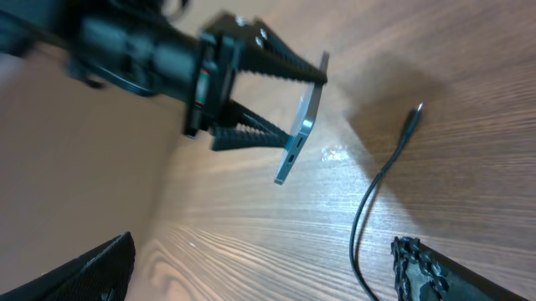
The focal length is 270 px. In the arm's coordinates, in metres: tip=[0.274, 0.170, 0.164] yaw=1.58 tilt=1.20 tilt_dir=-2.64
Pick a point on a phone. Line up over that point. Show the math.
Phone: at (299, 138)
Where the gripper would land: (458, 281)
Gap right in the picture ≈ -0.034 m
Gap up in the picture ≈ 0.088 m
Picture right, in the arm's axes = (cos(yaw), sin(yaw)) = (cos(1.58), sin(1.58)) = (-0.009, 1.000)
Picture up, in the arm's axes = (-sin(yaw), cos(yaw)) = (-1.000, -0.009)
Move = gap right · picture right + gap up · picture up = -0.034 · (-0.009, 1.000) + 0.088 · (-1.000, -0.009) = (-0.088, -0.035) m
New position = tip + move = (0.274, 0.170) + (-0.088, -0.035) = (0.186, 0.135) m
Length of the move = √((-0.088)² + (-0.035)²) = 0.095 m
Lined up already (within 0.02 m)? 0.095 ≥ 0.02, so no
